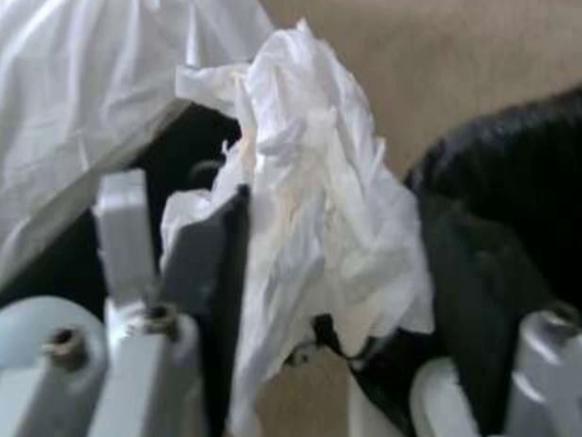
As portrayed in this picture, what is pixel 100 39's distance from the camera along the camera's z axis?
0.616 m

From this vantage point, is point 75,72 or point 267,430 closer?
point 75,72

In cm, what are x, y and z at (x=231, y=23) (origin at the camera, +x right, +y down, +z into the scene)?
(-8.9, -21.7, 68.7)

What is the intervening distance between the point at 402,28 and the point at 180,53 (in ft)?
2.473

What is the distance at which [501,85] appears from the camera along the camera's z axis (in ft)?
2.963

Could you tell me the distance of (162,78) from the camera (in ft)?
2.158

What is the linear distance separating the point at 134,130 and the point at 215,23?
164 millimetres

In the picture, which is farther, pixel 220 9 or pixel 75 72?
pixel 220 9

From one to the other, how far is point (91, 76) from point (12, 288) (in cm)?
26.5

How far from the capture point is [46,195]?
2.090 ft

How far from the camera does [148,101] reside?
2.156 ft

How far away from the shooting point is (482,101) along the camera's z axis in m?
0.902

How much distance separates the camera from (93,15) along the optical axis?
2.001ft

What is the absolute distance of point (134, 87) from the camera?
0.643 meters

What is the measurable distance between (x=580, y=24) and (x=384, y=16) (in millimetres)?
544

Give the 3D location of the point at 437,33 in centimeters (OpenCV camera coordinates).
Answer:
(36.3, -34.3, 112.4)

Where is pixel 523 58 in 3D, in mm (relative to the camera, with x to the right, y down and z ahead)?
(470, -242, 914)

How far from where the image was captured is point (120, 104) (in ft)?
2.106

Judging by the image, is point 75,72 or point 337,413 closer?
point 75,72

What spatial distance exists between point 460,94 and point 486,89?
0.053 meters

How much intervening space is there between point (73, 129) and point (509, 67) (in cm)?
80.6
